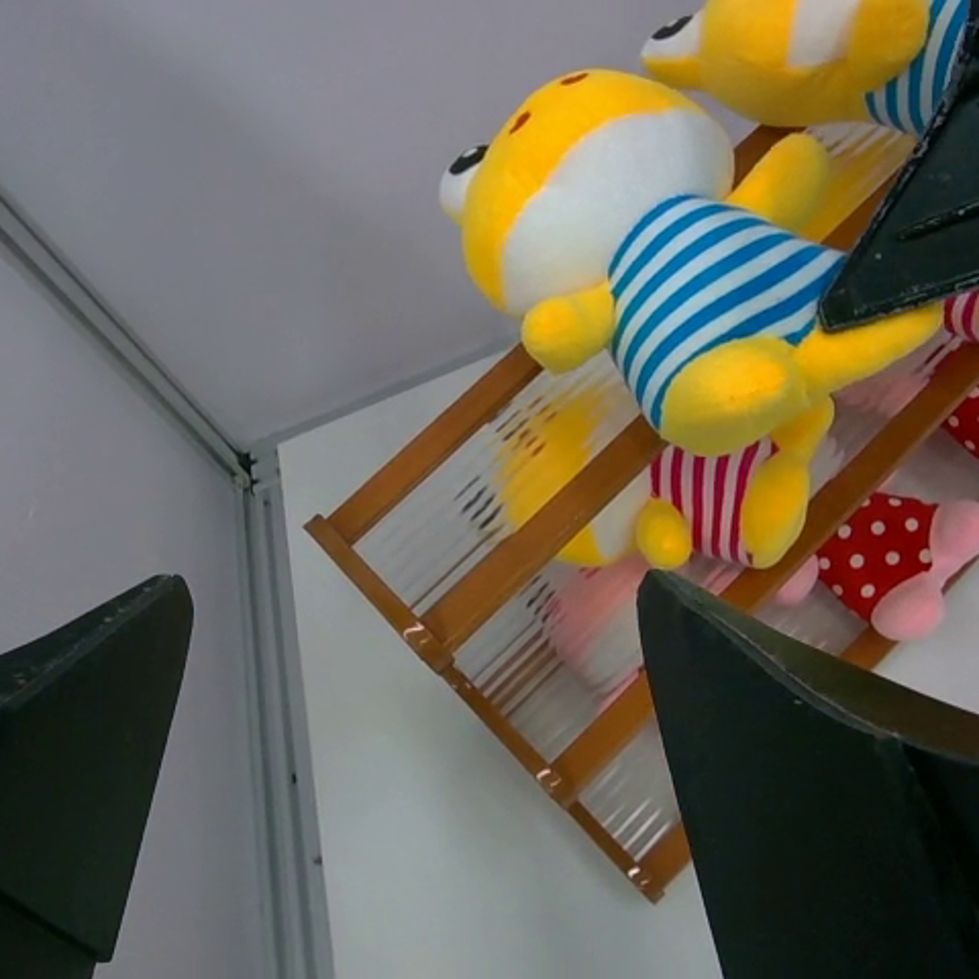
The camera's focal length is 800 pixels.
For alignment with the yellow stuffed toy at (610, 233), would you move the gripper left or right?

Right

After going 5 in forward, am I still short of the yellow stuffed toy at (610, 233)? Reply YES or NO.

YES

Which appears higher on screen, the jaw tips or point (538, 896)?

The jaw tips

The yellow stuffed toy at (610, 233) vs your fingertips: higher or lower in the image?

Higher

